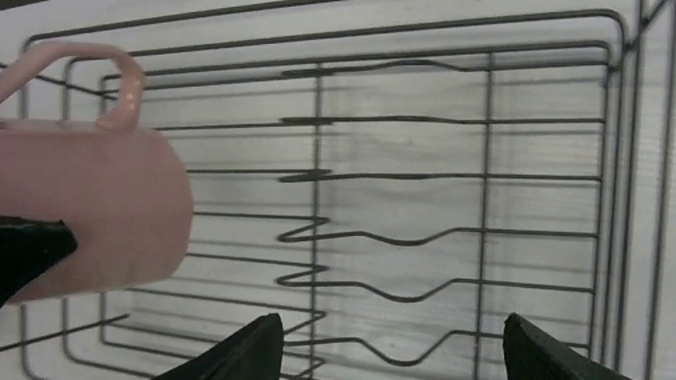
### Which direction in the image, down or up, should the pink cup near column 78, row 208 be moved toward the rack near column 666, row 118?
up

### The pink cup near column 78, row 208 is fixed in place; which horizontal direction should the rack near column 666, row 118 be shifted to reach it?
left

